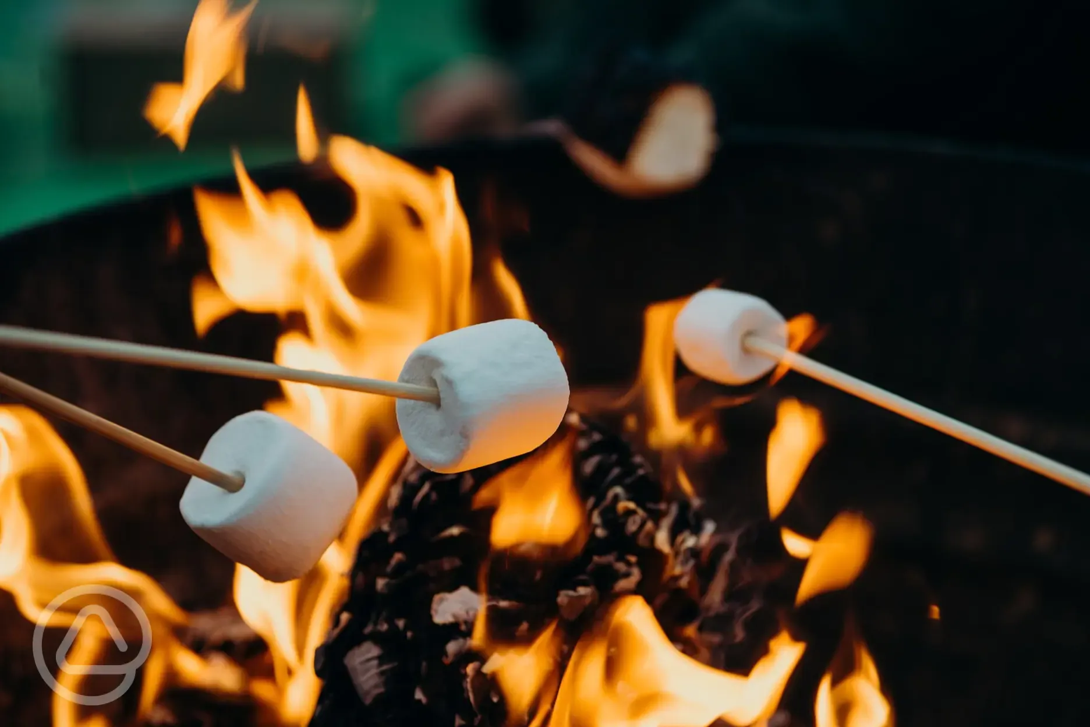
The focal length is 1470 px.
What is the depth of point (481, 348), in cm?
24.6
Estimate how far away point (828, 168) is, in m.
0.369
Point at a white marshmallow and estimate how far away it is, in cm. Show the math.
Position in the image: (271, 496)
Edge pixels: (209, 441), (327, 546)
Size in the image = √((327 - 209)² + (546 - 441)²) = 158 px
Actual size ≈ 2.7 cm
Depth = focal length · actual size / size in the image = 1470 · 2.7 / 158 = 25.1 cm
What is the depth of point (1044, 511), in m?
0.369
